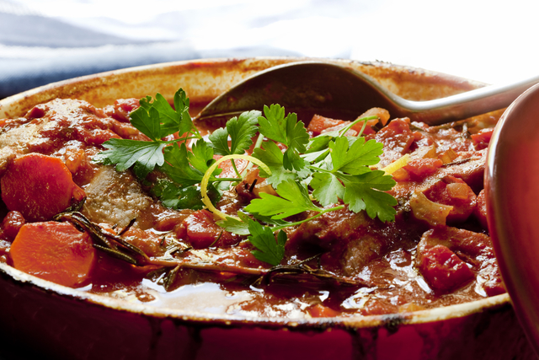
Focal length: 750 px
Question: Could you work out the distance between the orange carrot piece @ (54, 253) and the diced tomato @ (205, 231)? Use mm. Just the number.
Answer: 51

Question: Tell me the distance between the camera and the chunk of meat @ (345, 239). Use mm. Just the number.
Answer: 255

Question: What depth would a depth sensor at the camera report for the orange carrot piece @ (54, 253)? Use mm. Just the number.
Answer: 247

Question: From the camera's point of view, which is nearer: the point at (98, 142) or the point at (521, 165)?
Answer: point at (521, 165)

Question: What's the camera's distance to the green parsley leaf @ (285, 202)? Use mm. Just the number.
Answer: 249

